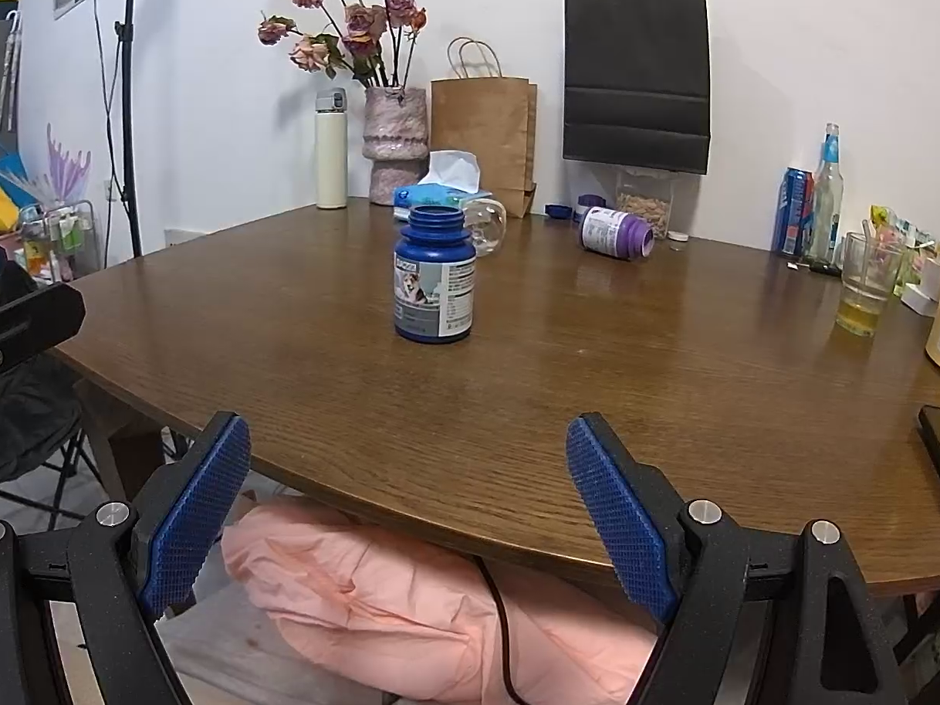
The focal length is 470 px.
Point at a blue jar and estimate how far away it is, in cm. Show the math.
Position in the image: (435, 254)
Opposite edges: (430, 342), (437, 206)
Size in the image = sqrt((437 - 430)^2 + (342 - 206)^2) = 136 px
Actual size ≈ 10.2 cm
Distance = focal length * actual size / size in the image = 470 * 10.2 / 136 = 35.2 cm
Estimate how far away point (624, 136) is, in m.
0.686
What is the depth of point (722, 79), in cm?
67.2
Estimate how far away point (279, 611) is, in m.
0.243
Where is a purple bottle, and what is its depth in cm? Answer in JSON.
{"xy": [615, 233], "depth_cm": 58.3}
